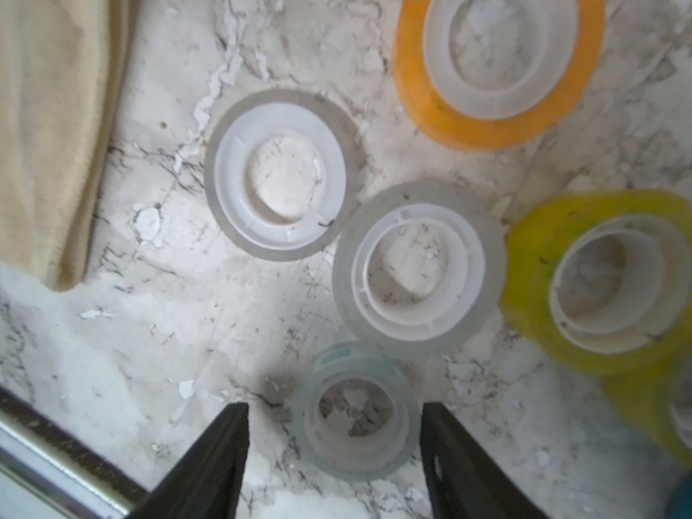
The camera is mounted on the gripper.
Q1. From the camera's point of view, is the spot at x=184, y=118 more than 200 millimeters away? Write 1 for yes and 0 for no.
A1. 0

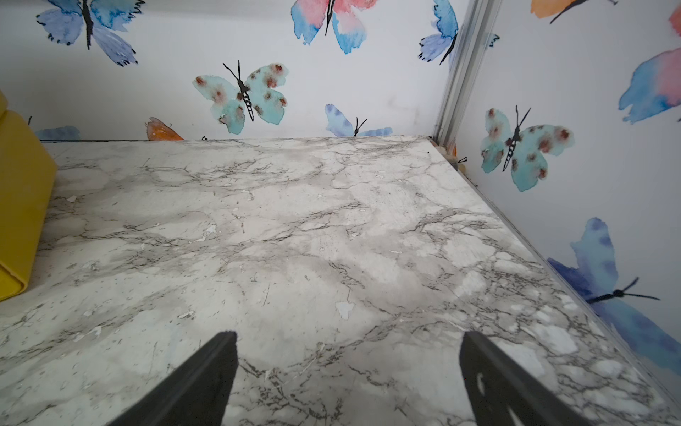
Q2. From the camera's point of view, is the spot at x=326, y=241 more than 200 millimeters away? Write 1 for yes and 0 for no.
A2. 1

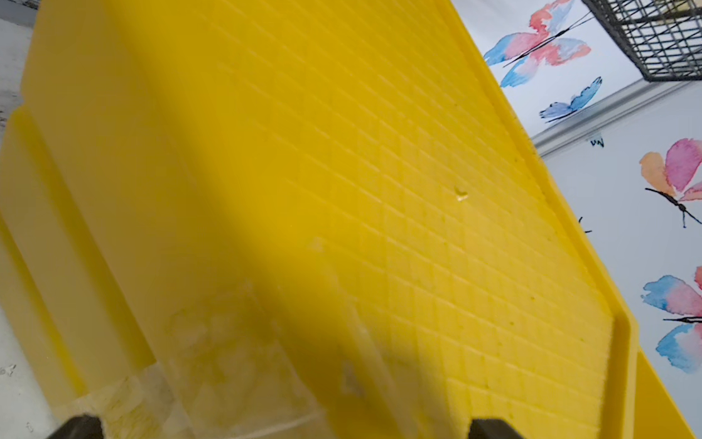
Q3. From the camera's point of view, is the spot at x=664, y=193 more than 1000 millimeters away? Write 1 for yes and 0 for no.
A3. 0

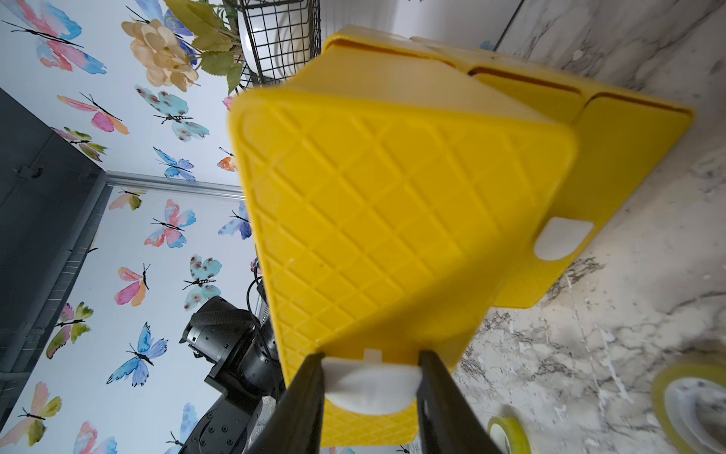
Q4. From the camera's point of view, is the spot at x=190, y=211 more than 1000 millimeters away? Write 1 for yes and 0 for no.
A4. 0

